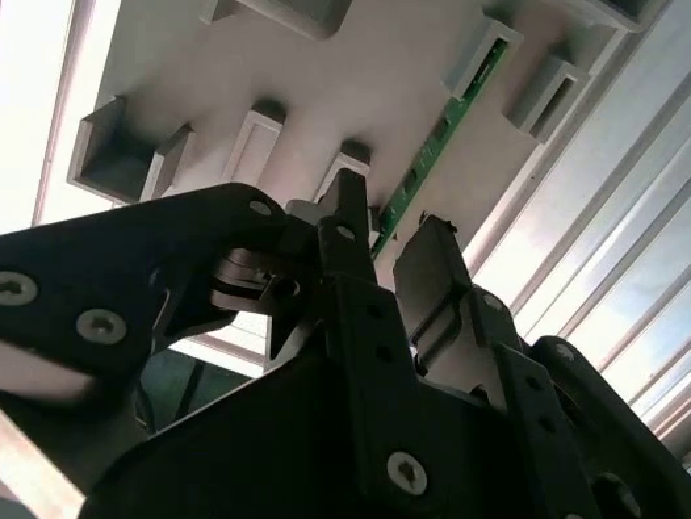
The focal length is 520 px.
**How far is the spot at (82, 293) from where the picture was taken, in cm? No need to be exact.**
7 cm.

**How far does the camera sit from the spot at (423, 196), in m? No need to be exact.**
0.28 m.

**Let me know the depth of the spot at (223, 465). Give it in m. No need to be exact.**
0.06 m.

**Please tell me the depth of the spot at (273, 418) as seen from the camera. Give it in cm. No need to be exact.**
7 cm.

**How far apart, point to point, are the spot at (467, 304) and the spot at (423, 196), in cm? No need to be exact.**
16 cm.

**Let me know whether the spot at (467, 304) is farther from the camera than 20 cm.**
No.

